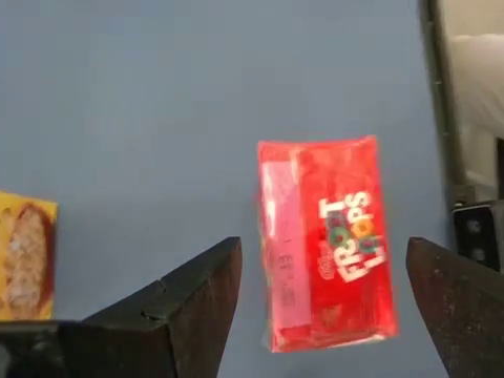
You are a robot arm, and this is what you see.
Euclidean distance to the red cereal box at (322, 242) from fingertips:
4 mm
